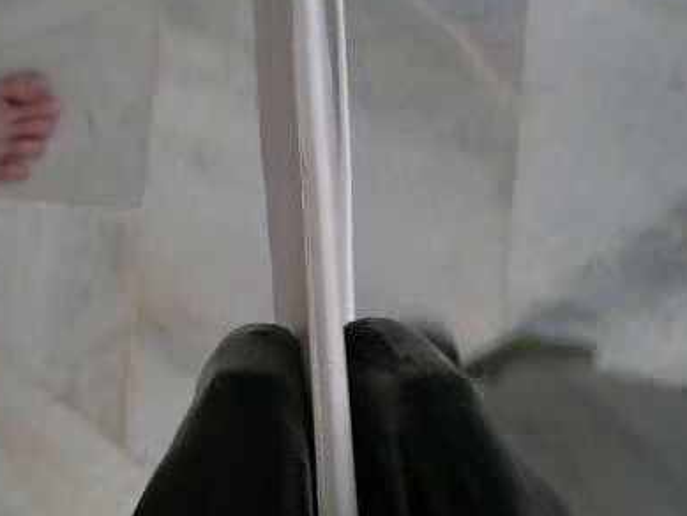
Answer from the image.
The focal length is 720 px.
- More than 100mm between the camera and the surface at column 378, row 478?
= No.
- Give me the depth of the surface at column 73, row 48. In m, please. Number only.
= 0.655
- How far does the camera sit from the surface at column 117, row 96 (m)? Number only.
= 0.656
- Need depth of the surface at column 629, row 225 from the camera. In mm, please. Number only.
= 679
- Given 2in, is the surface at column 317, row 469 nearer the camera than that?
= No.
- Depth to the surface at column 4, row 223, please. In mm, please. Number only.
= 650
